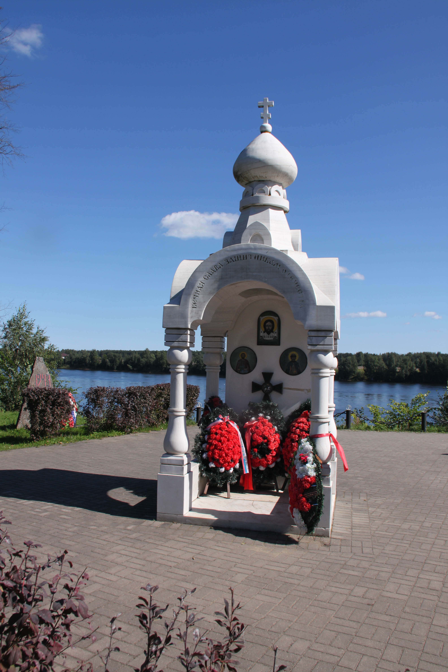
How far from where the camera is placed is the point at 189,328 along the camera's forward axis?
6.40 metres

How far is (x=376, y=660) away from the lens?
333cm

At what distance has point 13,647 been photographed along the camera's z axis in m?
1.97

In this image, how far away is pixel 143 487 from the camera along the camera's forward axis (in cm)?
796

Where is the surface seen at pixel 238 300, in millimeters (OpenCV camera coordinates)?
(227, -574, 7754)

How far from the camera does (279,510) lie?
631cm

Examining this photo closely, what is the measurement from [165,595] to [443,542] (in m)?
3.50

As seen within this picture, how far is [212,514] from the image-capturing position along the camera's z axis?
20.2 feet

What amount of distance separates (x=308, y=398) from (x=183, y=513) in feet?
8.51

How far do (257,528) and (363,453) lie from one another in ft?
21.9

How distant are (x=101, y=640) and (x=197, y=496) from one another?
3.31 meters

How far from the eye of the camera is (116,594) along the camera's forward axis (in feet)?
13.7

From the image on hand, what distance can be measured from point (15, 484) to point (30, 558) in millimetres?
6037

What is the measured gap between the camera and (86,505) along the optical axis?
6.81 metres

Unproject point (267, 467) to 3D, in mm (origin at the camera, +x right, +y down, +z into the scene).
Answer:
(636, 1934, 7047)

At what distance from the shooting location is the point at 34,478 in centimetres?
836

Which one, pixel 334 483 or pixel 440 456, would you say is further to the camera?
pixel 440 456

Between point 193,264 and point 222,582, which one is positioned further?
point 193,264

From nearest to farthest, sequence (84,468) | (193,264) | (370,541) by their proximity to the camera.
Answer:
(370,541)
(193,264)
(84,468)

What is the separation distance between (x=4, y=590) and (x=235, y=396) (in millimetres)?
5850

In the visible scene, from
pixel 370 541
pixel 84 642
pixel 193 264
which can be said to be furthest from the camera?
pixel 193 264

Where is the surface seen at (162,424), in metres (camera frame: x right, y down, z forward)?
(-1.96, 2.82, 15.28)

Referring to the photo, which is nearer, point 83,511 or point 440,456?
point 83,511
